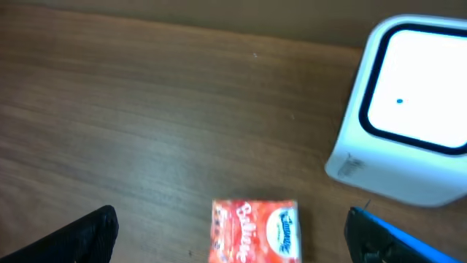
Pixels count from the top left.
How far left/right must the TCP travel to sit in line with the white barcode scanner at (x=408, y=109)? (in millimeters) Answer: 125 millimeters right.
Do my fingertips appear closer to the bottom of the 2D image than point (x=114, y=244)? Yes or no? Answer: No.
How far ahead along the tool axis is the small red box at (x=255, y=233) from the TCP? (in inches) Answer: 2.6 inches.
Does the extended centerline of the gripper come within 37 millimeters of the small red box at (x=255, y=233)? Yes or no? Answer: No.
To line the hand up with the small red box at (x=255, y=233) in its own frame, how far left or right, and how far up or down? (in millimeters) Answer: 19 millimeters right and 80 millimeters down.
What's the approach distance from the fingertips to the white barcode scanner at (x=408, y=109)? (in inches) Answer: 3.4 inches.
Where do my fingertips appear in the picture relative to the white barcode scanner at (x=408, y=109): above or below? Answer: Below.
